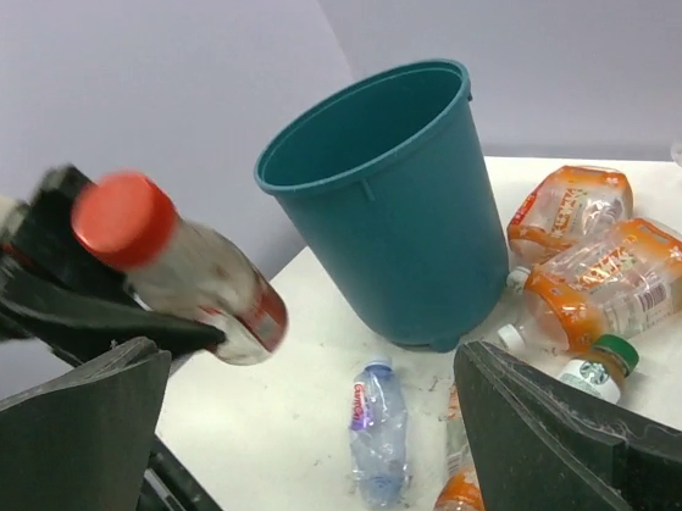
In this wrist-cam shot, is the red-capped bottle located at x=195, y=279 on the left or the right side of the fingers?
left

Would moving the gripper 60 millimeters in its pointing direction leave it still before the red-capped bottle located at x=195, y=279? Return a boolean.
True

